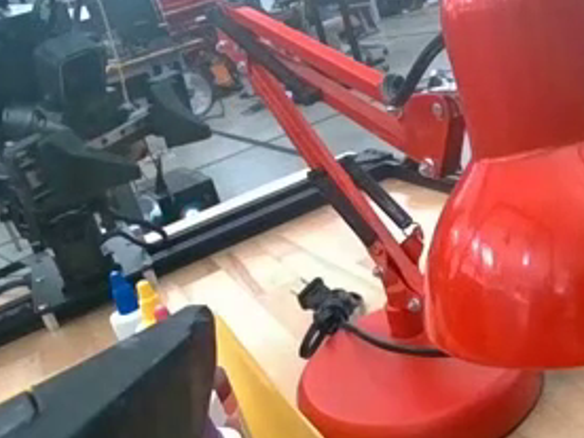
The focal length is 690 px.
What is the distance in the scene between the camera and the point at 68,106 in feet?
1.979

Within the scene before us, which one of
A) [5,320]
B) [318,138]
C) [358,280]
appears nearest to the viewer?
[318,138]

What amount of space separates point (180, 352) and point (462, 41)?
0.577 ft

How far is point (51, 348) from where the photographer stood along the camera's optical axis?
27.55 inches

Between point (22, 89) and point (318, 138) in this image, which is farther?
point (22, 89)

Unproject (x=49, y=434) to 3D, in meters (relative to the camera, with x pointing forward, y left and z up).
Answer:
(0.068, 0.023, -0.021)

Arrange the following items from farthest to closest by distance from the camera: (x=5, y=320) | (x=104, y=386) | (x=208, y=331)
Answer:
1. (x=5, y=320)
2. (x=208, y=331)
3. (x=104, y=386)

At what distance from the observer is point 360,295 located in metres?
0.584

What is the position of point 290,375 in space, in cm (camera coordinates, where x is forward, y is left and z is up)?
(49.7, -0.1, -11.4)

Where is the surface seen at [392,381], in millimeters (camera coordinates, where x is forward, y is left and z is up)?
(392, -59, -95)

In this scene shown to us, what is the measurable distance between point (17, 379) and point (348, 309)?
1.094 feet

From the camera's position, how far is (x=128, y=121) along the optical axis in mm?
630

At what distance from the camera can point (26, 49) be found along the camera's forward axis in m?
0.628

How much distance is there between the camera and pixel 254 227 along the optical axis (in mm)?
809

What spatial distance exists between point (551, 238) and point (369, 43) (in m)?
3.940

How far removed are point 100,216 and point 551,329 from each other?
2.059 ft

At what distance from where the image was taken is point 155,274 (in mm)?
778

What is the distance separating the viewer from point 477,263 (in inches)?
8.99

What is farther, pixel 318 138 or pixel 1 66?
pixel 1 66

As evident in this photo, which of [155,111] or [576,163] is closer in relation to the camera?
[576,163]

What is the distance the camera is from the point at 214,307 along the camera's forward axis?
2.142 feet

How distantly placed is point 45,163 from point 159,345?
0.532 meters

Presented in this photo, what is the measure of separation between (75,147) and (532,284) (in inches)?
17.99
